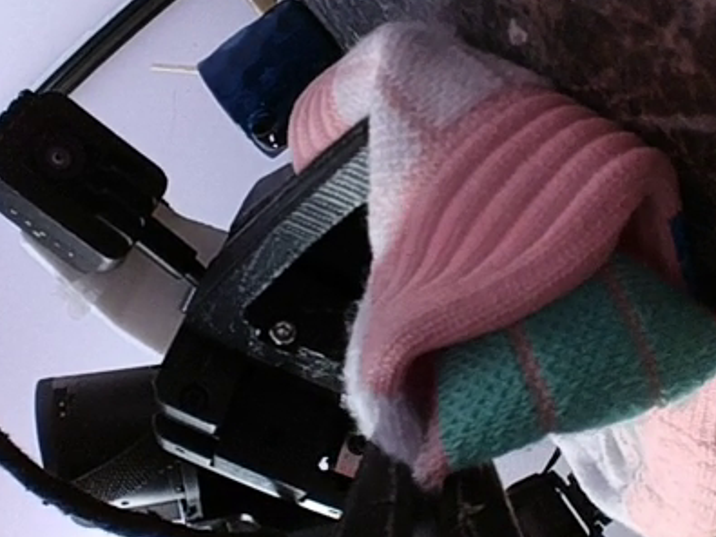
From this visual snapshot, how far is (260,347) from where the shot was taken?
0.15 metres

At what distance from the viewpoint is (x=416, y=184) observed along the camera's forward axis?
3.35 inches

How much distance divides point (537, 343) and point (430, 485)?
0.02 meters

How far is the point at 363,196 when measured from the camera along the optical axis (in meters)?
0.12

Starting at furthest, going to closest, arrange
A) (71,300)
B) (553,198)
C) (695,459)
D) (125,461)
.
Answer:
(125,461)
(71,300)
(695,459)
(553,198)

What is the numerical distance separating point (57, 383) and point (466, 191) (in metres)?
0.20

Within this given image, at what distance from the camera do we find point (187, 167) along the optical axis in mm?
794

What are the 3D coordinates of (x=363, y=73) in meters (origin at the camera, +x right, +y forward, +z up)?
(0.001, 0.103, 0.033)

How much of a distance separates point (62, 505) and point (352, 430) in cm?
8.1

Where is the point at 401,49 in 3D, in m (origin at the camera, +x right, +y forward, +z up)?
(0.007, 0.096, 0.035)

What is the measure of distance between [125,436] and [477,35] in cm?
18.7

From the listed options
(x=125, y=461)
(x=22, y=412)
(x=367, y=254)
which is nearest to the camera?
(x=367, y=254)

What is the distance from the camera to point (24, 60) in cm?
71.8

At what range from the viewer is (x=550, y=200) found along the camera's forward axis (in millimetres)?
74

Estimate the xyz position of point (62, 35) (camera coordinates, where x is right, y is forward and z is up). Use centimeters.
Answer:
(-40.3, 73.0, 29.9)

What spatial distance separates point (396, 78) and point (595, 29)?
36 millimetres

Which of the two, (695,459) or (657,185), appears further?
(695,459)

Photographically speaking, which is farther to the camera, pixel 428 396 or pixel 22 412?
pixel 22 412

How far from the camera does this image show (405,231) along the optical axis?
84 millimetres

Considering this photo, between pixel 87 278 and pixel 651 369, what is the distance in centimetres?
15.7

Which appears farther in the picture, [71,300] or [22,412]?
[22,412]

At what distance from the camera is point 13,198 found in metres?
0.15

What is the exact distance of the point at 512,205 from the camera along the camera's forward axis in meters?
0.08
